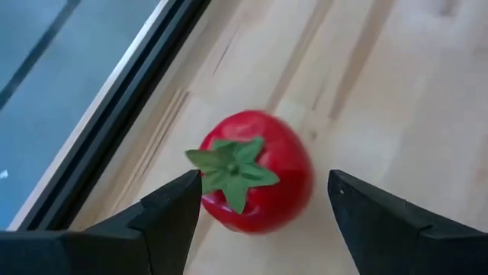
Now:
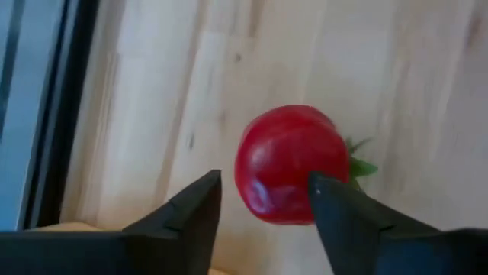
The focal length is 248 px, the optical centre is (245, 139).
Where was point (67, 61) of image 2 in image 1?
[137, 84]
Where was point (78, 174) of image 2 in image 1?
[99, 201]
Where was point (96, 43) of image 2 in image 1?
[169, 75]
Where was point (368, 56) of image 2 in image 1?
[448, 172]
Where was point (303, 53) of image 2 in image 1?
[381, 150]
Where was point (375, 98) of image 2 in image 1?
hidden
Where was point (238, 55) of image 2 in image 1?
[314, 132]
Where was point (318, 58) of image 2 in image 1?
[396, 159]
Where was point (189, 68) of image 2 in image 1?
hidden
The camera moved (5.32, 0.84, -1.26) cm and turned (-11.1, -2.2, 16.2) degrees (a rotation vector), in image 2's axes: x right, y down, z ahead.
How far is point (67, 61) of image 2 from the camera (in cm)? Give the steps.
Match in image 1: (137, 84)
Lens distortion: small
Corrected for the turn = (137, 84) rotated by (11.1, 2.2, -16.2) degrees = (125, 66)
Shift in x = 125 - 67 = 58 px
Pixels from centre = 125 - 245 = -120 px
Depth = (focal length · move right - pixels from centre · move ahead) / shift = (248 · 5.32 - (-120) · (-1.26)) / 58 = (1319.36 - 151.2) / 58 = 1168.16 / 58 = 20.1 cm
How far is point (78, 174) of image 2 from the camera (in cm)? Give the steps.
Match in image 1: (99, 201)
Lens distortion: small
Corrected for the turn = (99, 201) rotated by (11.1, 2.2, -16.2) degrees = (132, 186)
Shift in x = 132 - 78 = 54 px
Pixels from centre = 132 - 245 = -113 px
Depth = (focal length · move right - pixels from centre · move ahead) / shift = (248 · 5.32 - (-113) · (-1.26)) / 54 = (1319.36 - 142.38) / 54 = 1176.98 / 54 = 21.8 cm
